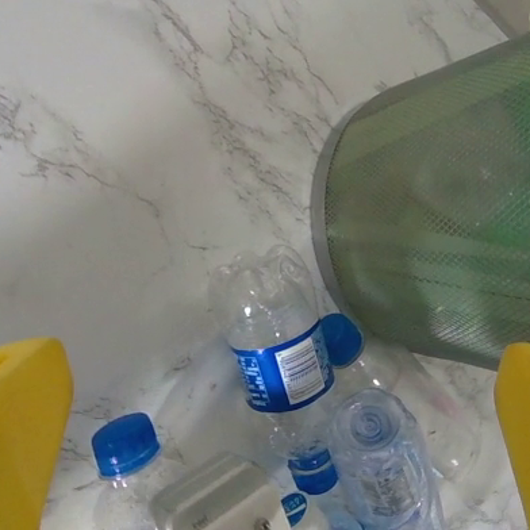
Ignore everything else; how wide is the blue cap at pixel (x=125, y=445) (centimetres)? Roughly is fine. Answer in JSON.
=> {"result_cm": 3}
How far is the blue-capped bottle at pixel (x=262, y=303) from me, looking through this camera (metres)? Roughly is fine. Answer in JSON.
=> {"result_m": 0.30}
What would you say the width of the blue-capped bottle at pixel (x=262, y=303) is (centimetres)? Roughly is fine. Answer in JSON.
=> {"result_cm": 5}
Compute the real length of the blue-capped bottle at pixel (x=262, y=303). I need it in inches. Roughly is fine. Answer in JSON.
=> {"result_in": 5}
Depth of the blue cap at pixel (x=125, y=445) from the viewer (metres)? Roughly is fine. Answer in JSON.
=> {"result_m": 0.26}
